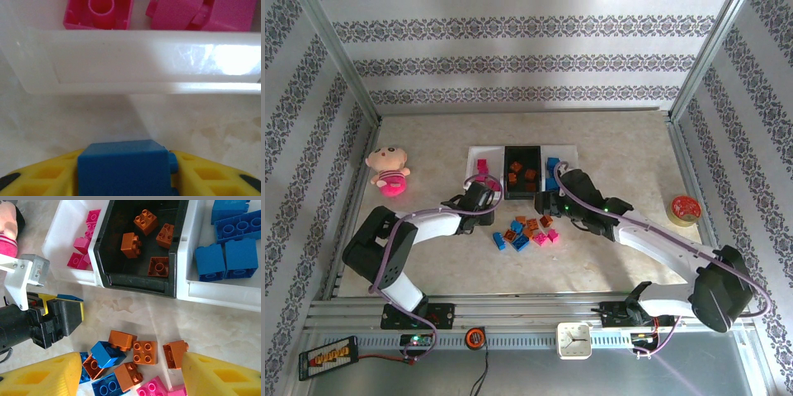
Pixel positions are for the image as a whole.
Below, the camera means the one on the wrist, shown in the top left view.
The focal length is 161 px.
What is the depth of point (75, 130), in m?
0.097
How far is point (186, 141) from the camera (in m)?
0.100
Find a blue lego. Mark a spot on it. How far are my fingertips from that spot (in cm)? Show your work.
Where the fingertips would meet: pixel (129, 158), depth ≈ 9.4 cm
Blue lego: pixel (122, 169), depth ≈ 6.7 cm
Forward = object depth − fingertip depth = 6.7 − 9.4 = -2.7 cm
Right of the fingertips ≈ -0.3 cm
Down from the fingertips ≈ -0.5 cm
Total distance = √(forward² + right² + down²) = √((-2.7)² + (-0.3)² + (-0.5)²) = 2.8 cm
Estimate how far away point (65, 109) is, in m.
0.098
